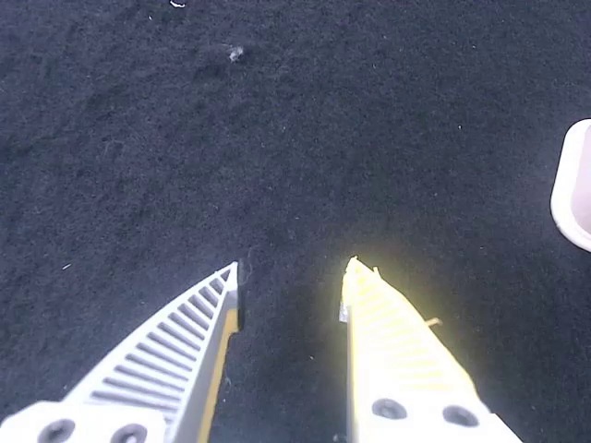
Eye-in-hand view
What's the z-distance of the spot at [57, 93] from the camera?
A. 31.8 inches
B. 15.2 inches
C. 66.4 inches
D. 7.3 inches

D

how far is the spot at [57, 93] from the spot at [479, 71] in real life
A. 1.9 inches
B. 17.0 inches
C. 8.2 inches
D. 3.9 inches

C

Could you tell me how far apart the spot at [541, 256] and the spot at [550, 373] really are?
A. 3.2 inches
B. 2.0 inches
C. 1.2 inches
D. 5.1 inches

B

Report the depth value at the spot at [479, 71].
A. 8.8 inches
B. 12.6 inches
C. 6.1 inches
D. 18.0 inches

A

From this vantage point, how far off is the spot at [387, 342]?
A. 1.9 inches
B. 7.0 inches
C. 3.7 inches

C

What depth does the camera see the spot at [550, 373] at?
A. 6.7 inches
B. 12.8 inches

A

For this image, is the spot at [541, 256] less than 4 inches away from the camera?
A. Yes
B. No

B

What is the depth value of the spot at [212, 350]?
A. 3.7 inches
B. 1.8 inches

A

